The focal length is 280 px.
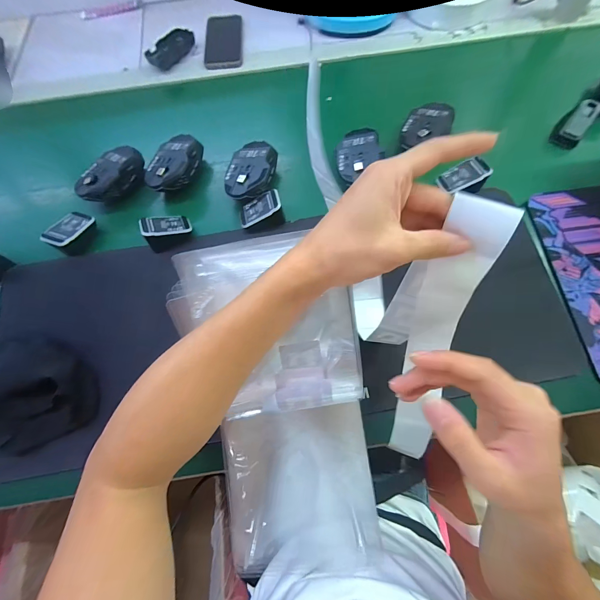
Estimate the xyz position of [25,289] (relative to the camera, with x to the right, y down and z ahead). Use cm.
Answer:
(-40.9, -1.6, 42.4)

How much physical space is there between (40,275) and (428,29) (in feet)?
2.833

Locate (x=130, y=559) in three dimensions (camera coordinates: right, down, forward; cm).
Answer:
(-11.4, 17.4, 19.1)

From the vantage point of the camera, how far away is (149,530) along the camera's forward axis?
205mm

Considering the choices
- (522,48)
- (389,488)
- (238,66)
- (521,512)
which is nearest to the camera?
(521,512)

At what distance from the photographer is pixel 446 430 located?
0.619 ft

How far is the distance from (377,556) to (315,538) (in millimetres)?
74

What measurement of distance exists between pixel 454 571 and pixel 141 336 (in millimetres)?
550

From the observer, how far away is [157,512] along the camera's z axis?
0.707 feet

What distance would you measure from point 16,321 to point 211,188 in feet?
1.201

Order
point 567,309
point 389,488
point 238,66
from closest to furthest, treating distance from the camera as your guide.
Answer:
point 567,309 → point 389,488 → point 238,66

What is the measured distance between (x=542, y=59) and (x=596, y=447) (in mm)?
903

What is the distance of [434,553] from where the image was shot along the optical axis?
1.225 ft

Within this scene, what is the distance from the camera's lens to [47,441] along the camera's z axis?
37.8 centimetres

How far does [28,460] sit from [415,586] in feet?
1.649

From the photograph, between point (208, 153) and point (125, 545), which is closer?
point (125, 545)

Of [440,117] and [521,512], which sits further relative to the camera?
[440,117]

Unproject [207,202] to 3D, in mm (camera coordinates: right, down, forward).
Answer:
(-179, -188, 549)

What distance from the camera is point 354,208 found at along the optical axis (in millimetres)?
191

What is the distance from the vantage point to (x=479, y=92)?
733 mm

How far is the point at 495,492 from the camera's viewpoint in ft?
0.595

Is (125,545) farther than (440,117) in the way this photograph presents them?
No

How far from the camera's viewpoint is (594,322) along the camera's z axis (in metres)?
0.382
